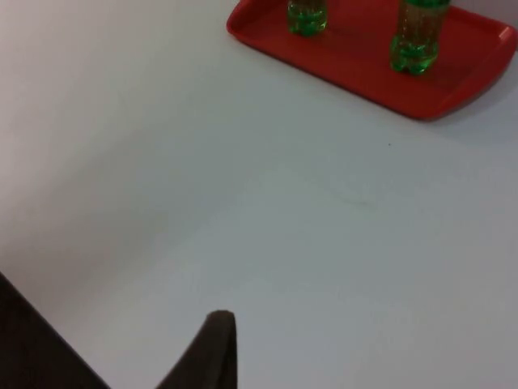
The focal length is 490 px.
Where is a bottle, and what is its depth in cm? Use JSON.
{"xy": [414, 49], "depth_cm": 63.0}
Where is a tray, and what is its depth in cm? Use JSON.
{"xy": [350, 56], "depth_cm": 68.4}
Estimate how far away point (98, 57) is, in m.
0.718
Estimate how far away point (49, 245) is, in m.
0.499
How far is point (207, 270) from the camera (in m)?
0.470
